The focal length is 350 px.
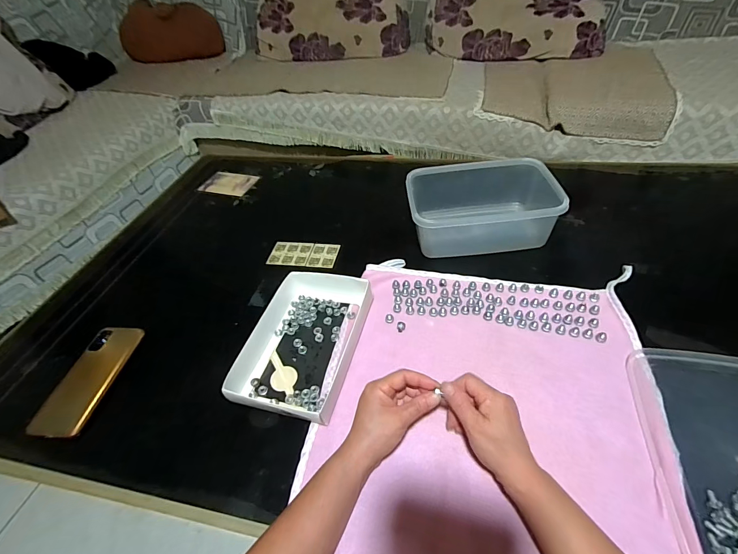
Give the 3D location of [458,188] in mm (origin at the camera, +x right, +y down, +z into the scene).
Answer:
(170, -166, 652)

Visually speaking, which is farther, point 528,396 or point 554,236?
point 554,236

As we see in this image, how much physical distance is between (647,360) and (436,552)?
335 millimetres

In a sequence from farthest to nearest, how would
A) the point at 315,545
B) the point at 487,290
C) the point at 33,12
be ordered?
1. the point at 33,12
2. the point at 487,290
3. the point at 315,545

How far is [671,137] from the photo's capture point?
1.067m

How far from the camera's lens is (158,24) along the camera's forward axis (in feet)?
4.963

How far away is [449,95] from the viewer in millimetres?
1216

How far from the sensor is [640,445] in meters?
0.357

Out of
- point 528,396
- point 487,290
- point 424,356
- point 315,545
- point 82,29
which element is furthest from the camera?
point 82,29

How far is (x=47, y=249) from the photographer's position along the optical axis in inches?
38.03

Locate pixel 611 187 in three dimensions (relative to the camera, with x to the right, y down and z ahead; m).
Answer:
(0.481, -0.176, 0.673)

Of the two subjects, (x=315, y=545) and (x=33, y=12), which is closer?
(x=315, y=545)

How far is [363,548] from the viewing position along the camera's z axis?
33.3 cm

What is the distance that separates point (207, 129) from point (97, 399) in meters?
1.200

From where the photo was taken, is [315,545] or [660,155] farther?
[660,155]

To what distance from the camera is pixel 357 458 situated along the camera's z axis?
0.345 meters

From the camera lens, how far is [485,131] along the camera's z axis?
3.814 ft

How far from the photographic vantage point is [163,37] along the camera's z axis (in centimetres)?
152.6

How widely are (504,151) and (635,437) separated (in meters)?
1.029

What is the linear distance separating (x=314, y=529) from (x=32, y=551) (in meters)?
0.797

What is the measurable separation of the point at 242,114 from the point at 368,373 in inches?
47.80

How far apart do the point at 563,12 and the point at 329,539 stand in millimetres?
1789

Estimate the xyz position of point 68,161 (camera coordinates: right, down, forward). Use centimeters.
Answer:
(-86.1, -33.1, 104.9)
